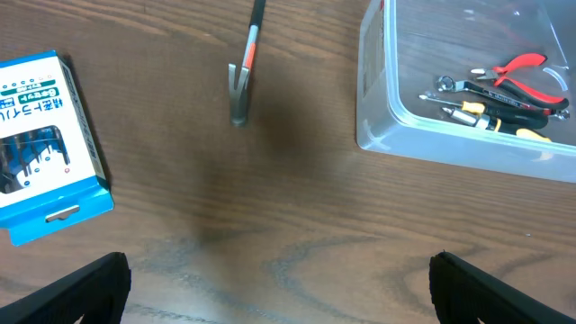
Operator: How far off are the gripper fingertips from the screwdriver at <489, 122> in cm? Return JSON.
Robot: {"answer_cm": 31.4}
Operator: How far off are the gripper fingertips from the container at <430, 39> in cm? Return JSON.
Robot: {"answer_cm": 36.2}
